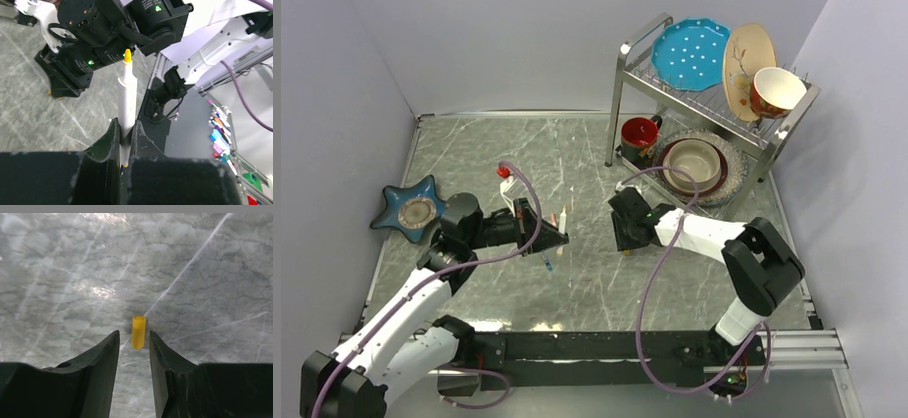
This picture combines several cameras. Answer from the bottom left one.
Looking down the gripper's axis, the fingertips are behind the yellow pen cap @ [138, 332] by 0.7 centimeters.
